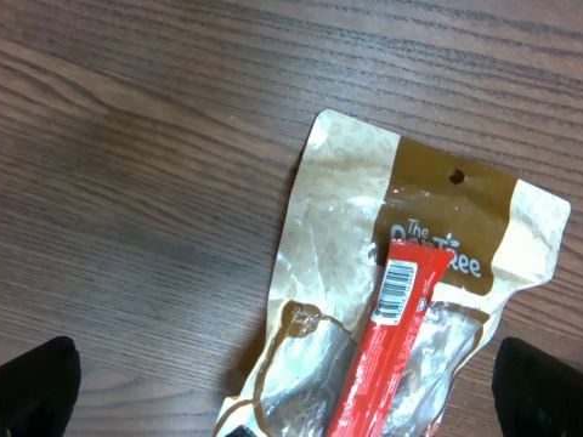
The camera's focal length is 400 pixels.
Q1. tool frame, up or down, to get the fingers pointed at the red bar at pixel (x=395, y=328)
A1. down

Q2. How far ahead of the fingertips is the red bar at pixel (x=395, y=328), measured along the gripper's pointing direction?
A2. 8 centimeters

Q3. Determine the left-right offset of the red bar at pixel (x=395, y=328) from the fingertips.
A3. 6 centimeters to the right

